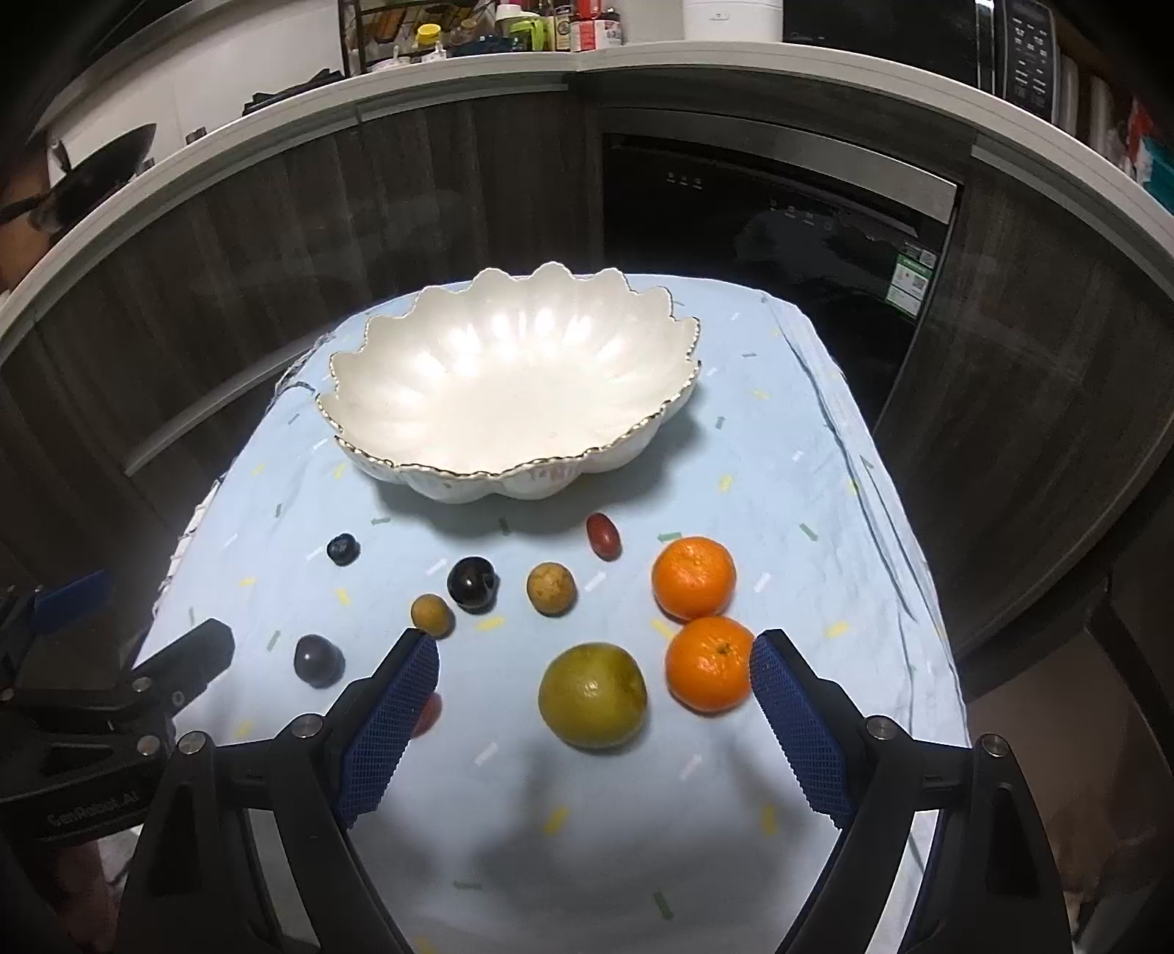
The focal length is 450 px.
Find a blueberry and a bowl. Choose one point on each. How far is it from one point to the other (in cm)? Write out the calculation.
Blueberry: at (470, 581), depth ≈ 23.3 cm
Bowl: at (507, 385), depth ≈ 36.5 cm
Gap in the image plane ≈ 14.2 cm
Depth gap = 36.5 - 23.3 = 13.2 cm
Total distance = √(gap in the image plane² + depth gap²) = √(14.2² + 13.2²) = 19.4 cm
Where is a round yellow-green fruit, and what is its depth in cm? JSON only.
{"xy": [593, 697], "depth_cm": 17.2}
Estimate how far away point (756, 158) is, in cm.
41.6
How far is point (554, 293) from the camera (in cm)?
39.4
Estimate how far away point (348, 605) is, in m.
0.24
